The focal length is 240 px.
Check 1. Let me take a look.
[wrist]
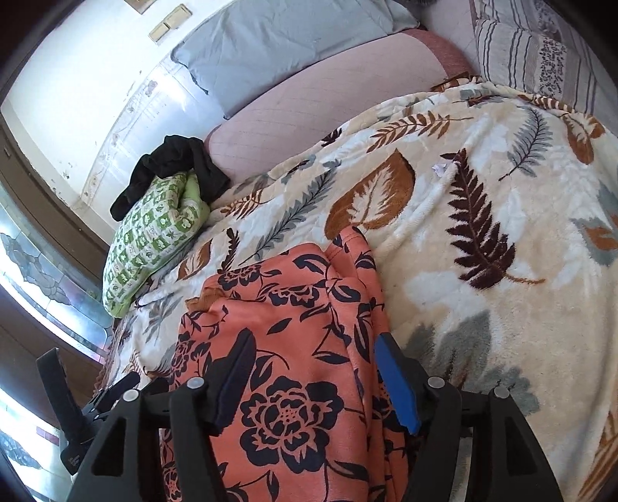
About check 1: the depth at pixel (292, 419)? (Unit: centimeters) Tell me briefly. Close to 12.9 centimetres.
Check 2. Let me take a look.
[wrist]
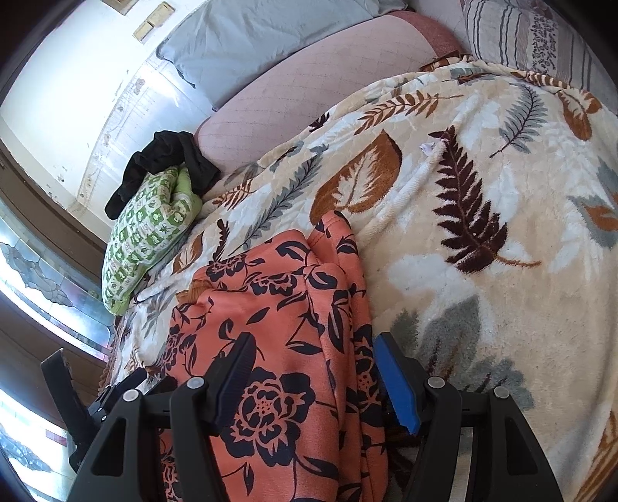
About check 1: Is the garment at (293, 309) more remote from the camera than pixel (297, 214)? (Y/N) N
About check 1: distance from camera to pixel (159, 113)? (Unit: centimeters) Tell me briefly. The camera is 60.1 centimetres from pixel (159, 113).
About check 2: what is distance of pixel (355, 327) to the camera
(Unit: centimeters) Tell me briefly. Close to 16.3 centimetres.
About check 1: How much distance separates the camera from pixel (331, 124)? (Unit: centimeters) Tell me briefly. Maybe 45.3 centimetres.
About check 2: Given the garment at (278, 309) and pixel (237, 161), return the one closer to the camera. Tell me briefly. It looks like the garment at (278, 309) is nearer.
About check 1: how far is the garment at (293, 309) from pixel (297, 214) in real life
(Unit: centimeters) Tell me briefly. That's roughly 21.2 centimetres.
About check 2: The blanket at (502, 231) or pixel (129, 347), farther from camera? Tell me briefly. Looks like pixel (129, 347).
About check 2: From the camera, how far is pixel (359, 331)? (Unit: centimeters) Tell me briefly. Somewhere near 16.0 centimetres.
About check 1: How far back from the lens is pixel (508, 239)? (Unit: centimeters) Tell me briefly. Pixel (508, 239) sits about 15.6 centimetres away.
